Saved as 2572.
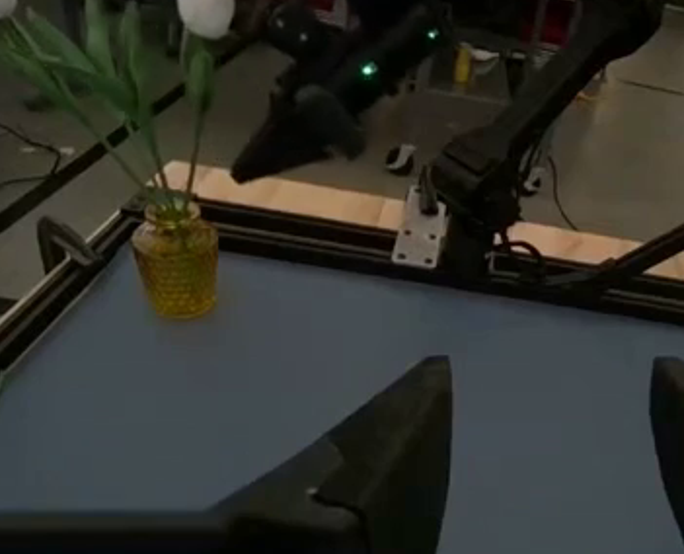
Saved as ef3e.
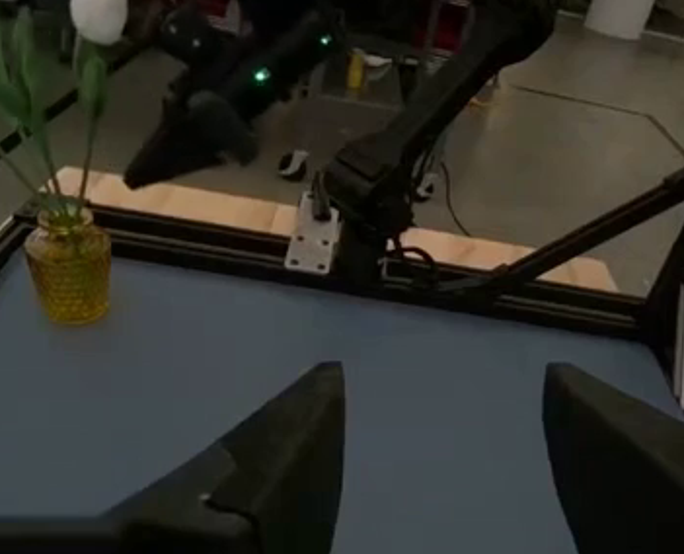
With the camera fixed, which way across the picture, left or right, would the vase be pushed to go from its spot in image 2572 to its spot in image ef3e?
left

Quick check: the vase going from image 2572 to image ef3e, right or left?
left

